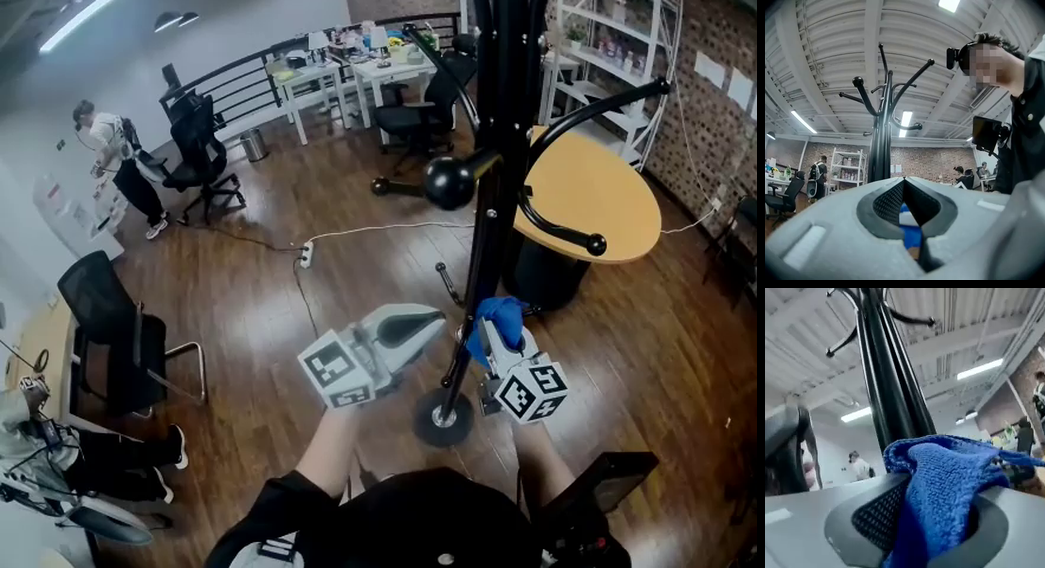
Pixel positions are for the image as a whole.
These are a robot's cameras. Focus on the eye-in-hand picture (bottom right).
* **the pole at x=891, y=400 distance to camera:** 0.15m
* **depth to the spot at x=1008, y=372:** 3.71m
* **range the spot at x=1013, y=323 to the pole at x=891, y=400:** 3.55m
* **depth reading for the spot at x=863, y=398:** 4.04m
